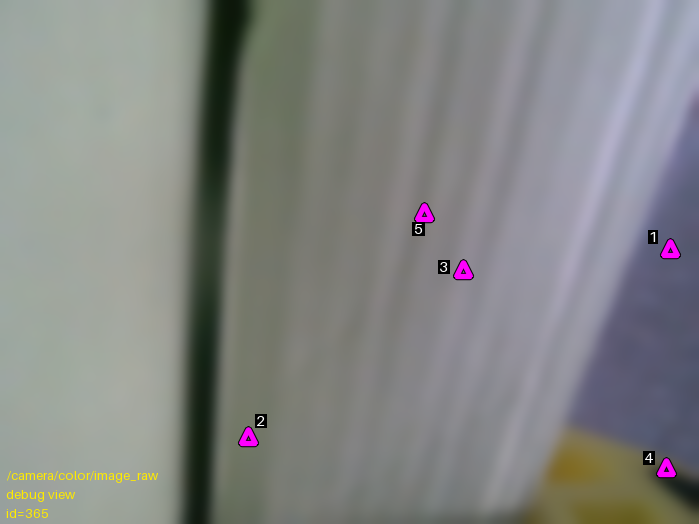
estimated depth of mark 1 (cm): 13.5
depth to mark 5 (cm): 4.5
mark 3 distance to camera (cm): 4.7
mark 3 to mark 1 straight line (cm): 12.6
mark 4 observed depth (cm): 6.2
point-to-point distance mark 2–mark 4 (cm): 6.0
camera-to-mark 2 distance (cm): 5.3
